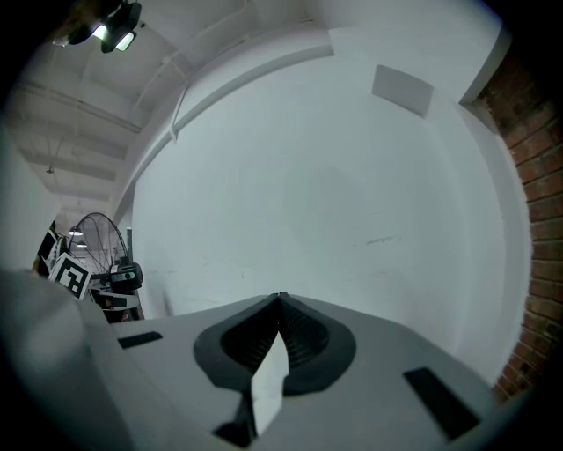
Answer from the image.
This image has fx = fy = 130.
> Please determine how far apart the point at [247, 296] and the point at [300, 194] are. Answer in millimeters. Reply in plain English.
The actual distance between the point at [247, 296] and the point at [300, 194] is close to 402 millimeters.
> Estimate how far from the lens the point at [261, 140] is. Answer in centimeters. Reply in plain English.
The depth of the point at [261, 140] is 48 centimeters.
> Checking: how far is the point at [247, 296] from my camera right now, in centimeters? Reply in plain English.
From where the picture was taken, the point at [247, 296] is about 45 centimeters away.
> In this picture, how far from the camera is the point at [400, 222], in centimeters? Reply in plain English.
The point at [400, 222] has a depth from the camera of 30 centimeters.
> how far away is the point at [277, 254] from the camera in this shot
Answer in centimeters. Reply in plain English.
The point at [277, 254] is at a depth of 42 centimeters.
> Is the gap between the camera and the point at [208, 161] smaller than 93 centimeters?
Yes
